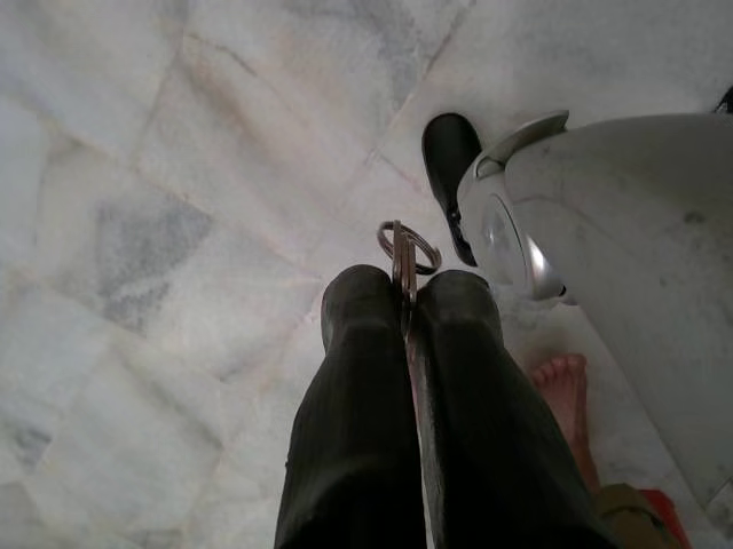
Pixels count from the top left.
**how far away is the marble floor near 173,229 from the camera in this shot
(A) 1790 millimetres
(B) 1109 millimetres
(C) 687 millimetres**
C

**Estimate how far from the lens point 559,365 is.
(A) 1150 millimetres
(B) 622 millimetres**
B

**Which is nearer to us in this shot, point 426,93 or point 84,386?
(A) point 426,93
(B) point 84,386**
A

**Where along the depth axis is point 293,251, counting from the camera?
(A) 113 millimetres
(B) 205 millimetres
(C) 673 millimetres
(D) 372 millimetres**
C

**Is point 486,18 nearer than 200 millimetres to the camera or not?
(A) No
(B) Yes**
A

